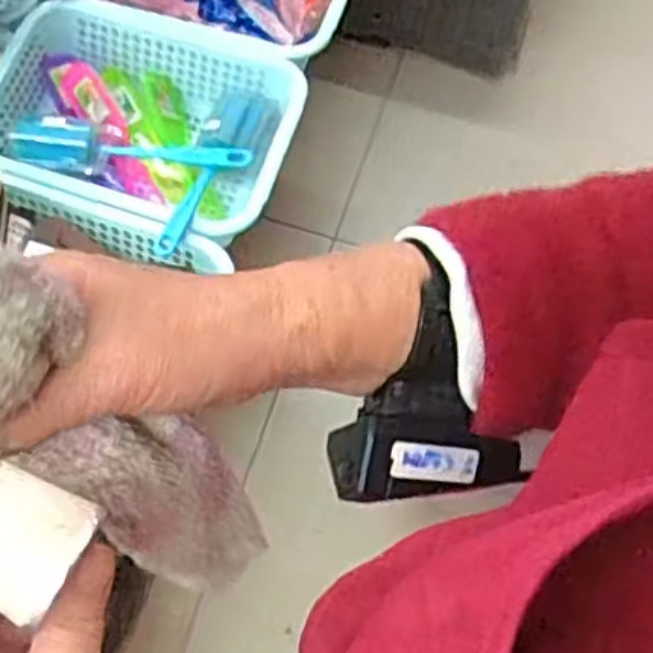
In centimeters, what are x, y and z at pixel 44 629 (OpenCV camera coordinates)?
(-8.3, 9.0, 25.0)

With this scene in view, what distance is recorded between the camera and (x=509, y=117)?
1.77 meters

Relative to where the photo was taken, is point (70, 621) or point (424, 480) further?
point (424, 480)

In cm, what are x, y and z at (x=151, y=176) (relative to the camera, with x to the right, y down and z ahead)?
(-18.8, -15.6, 94.6)

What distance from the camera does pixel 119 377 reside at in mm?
296

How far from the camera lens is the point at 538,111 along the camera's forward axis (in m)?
1.79

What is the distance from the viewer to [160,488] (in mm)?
316

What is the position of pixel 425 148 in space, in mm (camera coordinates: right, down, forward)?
(173, -321, 1720)

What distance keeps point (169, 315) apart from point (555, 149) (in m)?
1.60

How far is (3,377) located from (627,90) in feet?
5.80

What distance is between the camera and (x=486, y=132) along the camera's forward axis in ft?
5.71

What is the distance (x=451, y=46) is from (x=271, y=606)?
3.444 ft

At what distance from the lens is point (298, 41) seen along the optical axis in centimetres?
97.8

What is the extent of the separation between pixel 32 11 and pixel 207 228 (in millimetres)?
335

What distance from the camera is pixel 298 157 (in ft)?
5.41

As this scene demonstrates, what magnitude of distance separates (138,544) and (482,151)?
59.80 inches

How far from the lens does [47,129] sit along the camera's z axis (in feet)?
2.96

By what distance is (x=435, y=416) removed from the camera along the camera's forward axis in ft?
1.13

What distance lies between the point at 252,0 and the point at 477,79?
86.0 cm
